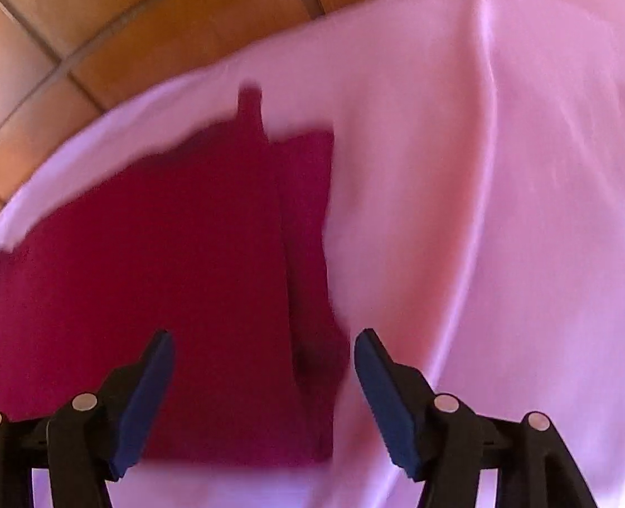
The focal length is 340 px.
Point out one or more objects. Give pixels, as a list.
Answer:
- folded red cloth (161,301)

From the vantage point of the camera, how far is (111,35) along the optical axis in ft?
1.246

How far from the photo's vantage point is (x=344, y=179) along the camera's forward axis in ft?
0.729

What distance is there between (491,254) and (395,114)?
131 millimetres

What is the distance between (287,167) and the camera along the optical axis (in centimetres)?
22.1

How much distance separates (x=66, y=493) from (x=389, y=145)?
0.242m

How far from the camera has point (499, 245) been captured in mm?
170

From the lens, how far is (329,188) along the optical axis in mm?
217

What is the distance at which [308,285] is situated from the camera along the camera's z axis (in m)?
0.184

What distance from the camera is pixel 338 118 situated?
25.8 cm

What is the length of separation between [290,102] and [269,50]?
5.48 inches

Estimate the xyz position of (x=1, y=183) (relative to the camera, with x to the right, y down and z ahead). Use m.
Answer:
(-0.701, -0.166, 0.529)

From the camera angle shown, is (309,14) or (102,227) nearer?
(102,227)

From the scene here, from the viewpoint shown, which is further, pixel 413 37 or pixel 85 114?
pixel 85 114

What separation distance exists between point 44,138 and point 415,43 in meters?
0.654

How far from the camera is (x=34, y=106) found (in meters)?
0.428

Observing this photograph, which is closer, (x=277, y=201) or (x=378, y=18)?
(x=277, y=201)

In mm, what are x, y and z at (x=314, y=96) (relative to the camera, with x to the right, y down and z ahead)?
(5, -141, 286)
